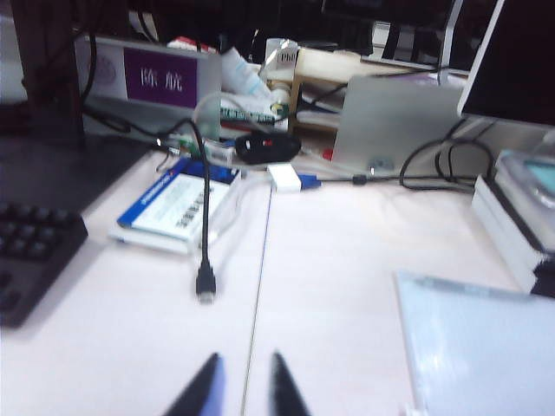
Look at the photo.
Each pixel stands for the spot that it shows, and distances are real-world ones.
A straight line from the spot at (159, 201) to the spot at (22, 78) would be 11.2 inches long.
The spot at (22, 78) has a depth from the camera of 22.2 inches.
Comparing the spot at (196, 113) and the spot at (159, 201), the more distant object is the spot at (196, 113).
The depth of the spot at (516, 128) is 23.3 inches.
